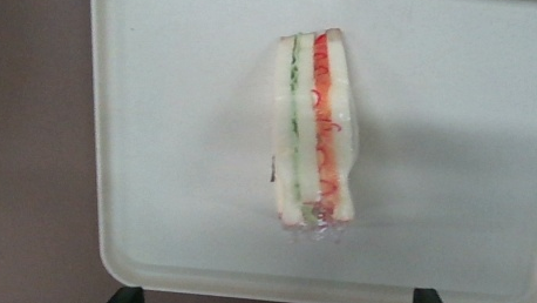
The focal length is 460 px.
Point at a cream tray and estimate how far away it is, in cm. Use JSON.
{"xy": [466, 155], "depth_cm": 35.8}
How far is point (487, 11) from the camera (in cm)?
33.0
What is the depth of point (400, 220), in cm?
37.3
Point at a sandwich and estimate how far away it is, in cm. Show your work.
Pixel: (315, 130)
Opposite edges: (313, 33), (313, 226)
Span in pixels = 226 − 33 = 193 px
Physical span ≈ 14.1 cm
Distance = focal length × physical span ÷ span in pixels = 460 × 14.1 ÷ 193 = 33.6 cm
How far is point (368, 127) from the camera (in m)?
0.354
